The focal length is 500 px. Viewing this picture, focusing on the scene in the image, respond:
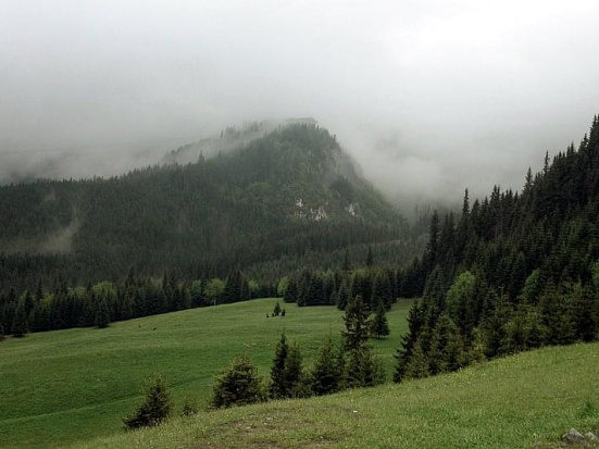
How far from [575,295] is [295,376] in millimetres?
29835

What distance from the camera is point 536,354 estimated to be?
4235cm

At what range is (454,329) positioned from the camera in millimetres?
56910

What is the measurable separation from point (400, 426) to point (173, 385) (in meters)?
59.4

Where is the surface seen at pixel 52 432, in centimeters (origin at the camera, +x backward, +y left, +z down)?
(-5710, 2800, 2358)

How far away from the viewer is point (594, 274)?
78301 millimetres

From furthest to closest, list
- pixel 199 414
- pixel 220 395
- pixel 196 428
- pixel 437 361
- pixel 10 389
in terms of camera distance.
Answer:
1. pixel 10 389
2. pixel 437 361
3. pixel 220 395
4. pixel 199 414
5. pixel 196 428

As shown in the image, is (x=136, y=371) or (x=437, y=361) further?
(x=136, y=371)

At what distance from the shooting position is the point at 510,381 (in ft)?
104

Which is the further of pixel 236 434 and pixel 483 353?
pixel 483 353

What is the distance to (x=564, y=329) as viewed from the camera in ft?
158

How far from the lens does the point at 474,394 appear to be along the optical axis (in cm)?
2781

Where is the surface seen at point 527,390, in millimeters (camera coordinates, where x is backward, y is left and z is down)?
(-26486, -12299, 8959)

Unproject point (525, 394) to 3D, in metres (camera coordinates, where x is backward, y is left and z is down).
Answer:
(-25.39, -11.68, 8.76)

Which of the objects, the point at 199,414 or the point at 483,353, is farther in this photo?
the point at 483,353

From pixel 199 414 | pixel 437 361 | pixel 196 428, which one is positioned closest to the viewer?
pixel 196 428

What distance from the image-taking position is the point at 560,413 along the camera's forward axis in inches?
769

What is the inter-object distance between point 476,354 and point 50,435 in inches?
1849

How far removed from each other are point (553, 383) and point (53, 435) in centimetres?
5237

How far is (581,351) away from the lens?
40377 mm

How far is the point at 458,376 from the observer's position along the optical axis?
38999 mm

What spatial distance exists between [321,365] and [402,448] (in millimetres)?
31758

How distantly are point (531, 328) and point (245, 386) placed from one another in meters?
29.0
